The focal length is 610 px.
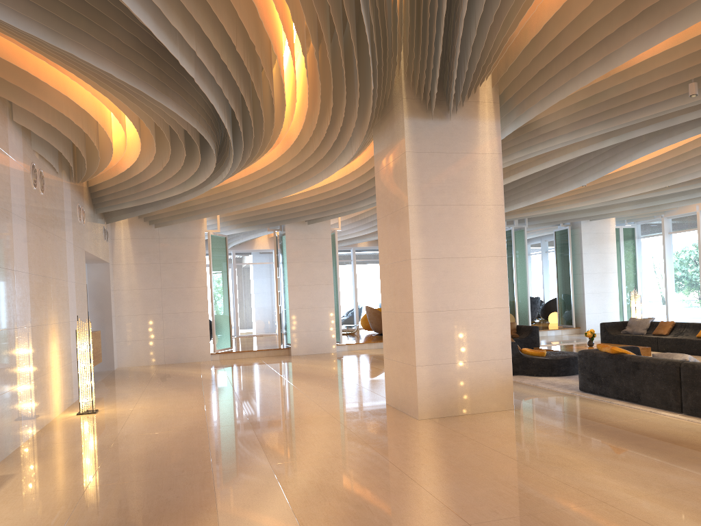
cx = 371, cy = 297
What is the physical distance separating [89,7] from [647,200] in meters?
14.6

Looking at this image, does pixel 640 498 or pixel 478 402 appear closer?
pixel 640 498

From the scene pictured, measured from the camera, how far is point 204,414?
815 cm

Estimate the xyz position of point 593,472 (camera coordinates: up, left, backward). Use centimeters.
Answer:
(-136, -173, -474)

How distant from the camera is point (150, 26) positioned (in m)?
4.49

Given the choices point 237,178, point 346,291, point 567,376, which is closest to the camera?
point 567,376

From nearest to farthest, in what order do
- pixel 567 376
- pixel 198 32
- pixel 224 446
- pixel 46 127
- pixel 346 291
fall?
pixel 198 32 < pixel 224 446 < pixel 46 127 < pixel 567 376 < pixel 346 291

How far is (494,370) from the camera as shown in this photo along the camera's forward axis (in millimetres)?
7350

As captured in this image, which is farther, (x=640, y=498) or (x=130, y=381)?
(x=130, y=381)

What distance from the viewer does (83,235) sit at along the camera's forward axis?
1138 cm

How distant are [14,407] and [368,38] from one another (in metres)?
5.32

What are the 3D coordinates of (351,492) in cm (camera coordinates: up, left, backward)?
(-145, 15, -455)

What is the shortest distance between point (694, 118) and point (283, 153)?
6300 millimetres

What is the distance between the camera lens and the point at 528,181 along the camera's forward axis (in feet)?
44.8

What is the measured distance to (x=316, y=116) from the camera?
8.08m

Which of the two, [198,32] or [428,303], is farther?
[428,303]

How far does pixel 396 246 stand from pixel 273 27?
286 centimetres

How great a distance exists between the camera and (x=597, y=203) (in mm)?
15565

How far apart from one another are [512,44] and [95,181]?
28.6 ft

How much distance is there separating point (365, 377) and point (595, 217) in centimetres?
1071

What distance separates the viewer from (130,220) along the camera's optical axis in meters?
15.4

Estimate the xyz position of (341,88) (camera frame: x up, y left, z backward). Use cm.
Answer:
(255, 36, -741)

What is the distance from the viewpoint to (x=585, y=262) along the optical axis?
743 inches
